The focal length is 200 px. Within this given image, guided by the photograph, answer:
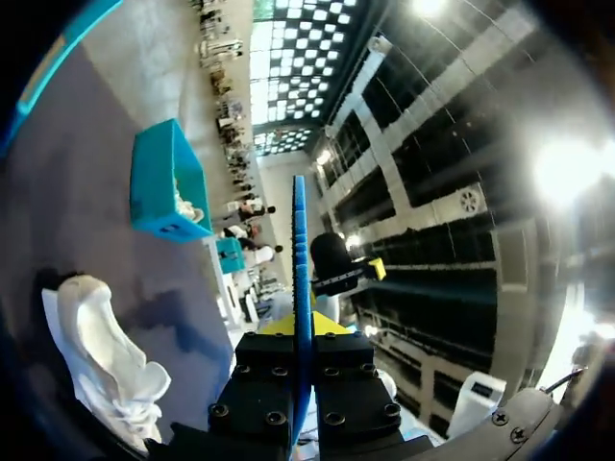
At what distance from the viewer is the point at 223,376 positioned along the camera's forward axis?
65.9 cm

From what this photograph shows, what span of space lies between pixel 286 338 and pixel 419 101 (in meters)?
5.894

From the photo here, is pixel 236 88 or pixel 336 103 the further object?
pixel 336 103

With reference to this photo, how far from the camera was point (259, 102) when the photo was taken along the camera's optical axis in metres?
6.083

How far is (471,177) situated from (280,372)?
4958 mm

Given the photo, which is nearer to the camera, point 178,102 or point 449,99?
point 178,102

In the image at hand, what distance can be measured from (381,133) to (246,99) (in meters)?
4.872

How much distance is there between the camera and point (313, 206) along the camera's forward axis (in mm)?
7982

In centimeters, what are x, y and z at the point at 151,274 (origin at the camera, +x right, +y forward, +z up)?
(-40.5, 41.5, -10.2)

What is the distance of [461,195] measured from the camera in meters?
3.517

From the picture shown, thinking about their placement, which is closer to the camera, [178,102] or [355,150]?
[178,102]

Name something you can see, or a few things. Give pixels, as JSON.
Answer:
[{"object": "insole", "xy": [302, 259]}, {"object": "shoe", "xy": [96, 354]}]

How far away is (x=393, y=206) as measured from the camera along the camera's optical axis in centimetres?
555.7

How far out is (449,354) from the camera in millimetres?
3705

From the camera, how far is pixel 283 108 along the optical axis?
6630mm

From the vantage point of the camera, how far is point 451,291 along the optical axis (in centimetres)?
394.0

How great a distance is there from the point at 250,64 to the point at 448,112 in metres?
5.901

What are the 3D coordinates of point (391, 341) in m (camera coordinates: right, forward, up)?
(2.915, 5.779, -3.603)
